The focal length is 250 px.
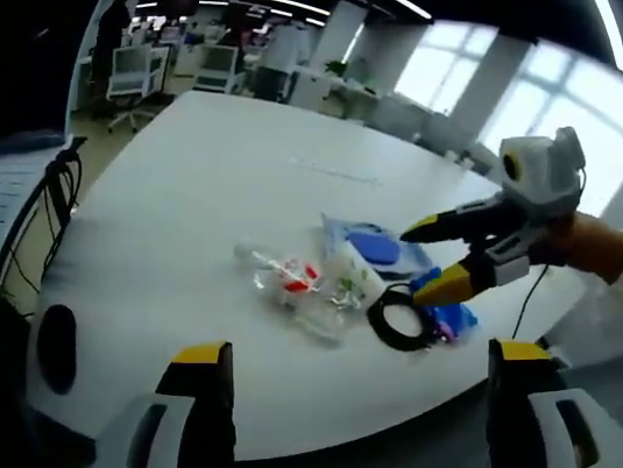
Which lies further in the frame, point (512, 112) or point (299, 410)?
point (512, 112)

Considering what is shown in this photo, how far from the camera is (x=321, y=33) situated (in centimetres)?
415.4

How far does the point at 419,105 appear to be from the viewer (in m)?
3.353

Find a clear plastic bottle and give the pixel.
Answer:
[289,281]

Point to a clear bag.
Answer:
[374, 246]

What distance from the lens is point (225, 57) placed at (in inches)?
77.63

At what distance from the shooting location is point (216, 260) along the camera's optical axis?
0.327m

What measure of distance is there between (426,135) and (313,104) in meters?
1.560

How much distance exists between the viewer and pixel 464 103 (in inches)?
99.40

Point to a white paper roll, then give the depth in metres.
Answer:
(351, 278), 0.304 metres

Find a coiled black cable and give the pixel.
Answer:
(397, 323)

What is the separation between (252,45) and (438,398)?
3770 mm

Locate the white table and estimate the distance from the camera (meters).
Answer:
(213,162), 0.505 meters

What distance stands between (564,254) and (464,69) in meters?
3.852

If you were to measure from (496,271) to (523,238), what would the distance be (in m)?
0.040

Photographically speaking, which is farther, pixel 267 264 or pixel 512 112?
pixel 512 112

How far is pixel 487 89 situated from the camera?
84.88 inches

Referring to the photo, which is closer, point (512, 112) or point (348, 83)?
point (512, 112)

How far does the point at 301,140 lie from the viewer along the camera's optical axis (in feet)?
2.433

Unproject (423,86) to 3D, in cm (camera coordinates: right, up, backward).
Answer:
(174.0, 248.6, -326.3)

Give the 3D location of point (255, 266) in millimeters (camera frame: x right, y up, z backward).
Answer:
(-80, -44, -341)

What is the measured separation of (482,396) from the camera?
253 mm
